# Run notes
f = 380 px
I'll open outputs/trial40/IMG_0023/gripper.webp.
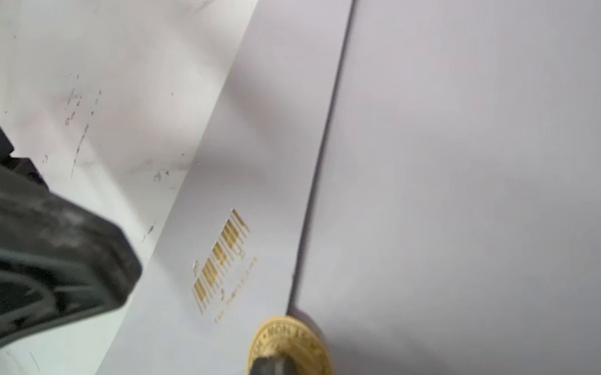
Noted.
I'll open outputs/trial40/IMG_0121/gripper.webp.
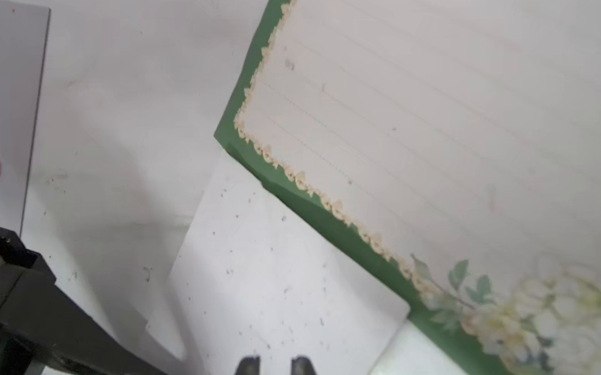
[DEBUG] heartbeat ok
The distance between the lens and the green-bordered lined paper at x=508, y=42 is 0.11 metres.
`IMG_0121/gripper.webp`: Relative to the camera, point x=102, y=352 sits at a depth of 0.14 metres.
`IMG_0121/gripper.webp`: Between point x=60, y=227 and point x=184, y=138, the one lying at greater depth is point x=60, y=227.
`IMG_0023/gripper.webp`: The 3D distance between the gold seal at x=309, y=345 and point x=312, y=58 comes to 0.07 metres.
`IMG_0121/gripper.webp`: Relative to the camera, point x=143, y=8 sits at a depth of 0.18 metres.
